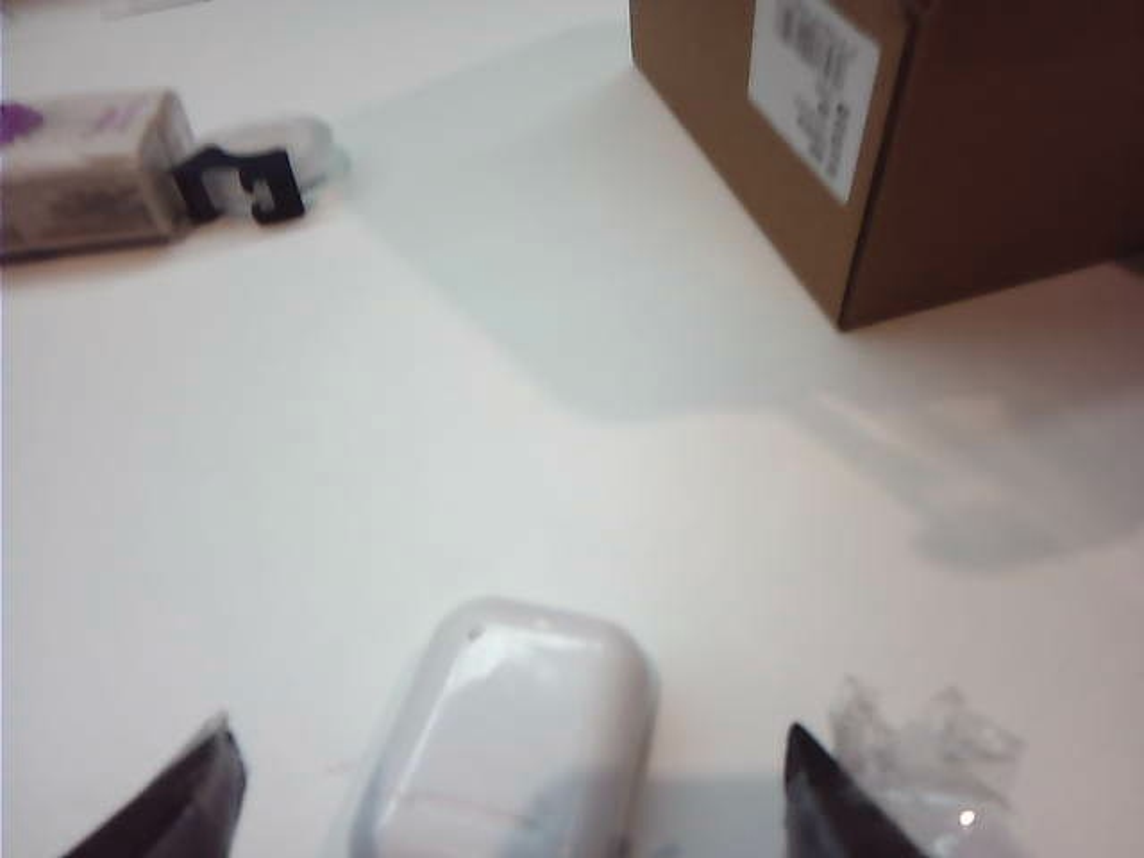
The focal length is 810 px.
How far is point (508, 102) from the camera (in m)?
0.323
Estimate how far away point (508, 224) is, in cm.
27.1
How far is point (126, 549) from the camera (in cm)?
19.3
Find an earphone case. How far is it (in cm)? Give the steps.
Position in the image: (510, 733)
Edge pixels: (391, 720), (645, 771)
Apparent size = sqrt((645 - 391)^2 + (771 - 720)^2) = 259 px
Physical size ≈ 4.7 cm
Depth = focal length * physical size / apparent size = 810 * 4.7 / 259 = 14.7 cm
